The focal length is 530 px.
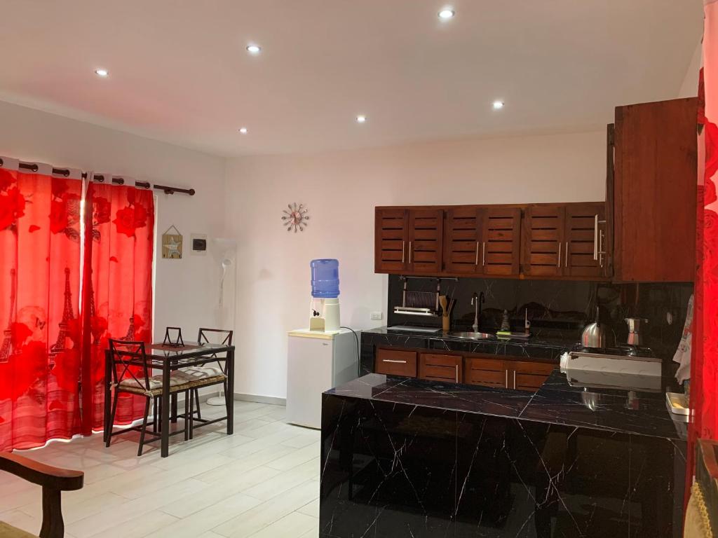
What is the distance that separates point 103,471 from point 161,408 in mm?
576

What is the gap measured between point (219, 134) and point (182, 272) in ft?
5.07

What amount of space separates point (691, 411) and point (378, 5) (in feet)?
6.77

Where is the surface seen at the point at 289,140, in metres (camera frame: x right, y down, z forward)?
(-0.68, -1.26, 5.16)

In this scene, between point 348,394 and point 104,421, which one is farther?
point 104,421

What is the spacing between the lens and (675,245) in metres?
1.97

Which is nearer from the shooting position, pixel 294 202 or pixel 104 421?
pixel 104 421

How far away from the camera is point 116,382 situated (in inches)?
170

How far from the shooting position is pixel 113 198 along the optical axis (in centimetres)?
476

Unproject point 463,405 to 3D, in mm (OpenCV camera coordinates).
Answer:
(448, 583, 2256)

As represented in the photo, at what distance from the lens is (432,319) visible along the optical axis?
5.18 metres

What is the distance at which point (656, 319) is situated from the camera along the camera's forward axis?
3750 millimetres

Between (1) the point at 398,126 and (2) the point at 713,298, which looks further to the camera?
(1) the point at 398,126

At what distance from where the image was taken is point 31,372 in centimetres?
414

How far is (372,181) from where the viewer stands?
5.43 m

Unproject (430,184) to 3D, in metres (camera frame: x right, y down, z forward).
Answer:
(0.70, -0.83, 5.19)

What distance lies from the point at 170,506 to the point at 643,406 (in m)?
2.74

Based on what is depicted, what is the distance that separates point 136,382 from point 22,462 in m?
2.42

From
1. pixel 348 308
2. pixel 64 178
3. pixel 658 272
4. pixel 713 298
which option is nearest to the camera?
pixel 713 298

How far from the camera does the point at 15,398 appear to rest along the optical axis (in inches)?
159

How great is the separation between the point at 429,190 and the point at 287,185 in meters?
1.64

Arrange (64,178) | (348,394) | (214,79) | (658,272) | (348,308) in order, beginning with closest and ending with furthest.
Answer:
(658,272) < (348,394) < (214,79) < (64,178) < (348,308)

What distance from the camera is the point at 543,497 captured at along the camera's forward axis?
201 centimetres
